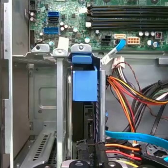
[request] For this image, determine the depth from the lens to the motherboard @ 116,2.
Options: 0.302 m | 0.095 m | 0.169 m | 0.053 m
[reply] 0.302 m
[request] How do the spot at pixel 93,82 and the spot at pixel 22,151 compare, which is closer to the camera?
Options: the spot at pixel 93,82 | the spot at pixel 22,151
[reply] the spot at pixel 93,82
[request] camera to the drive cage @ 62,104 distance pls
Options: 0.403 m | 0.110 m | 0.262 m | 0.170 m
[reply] 0.170 m
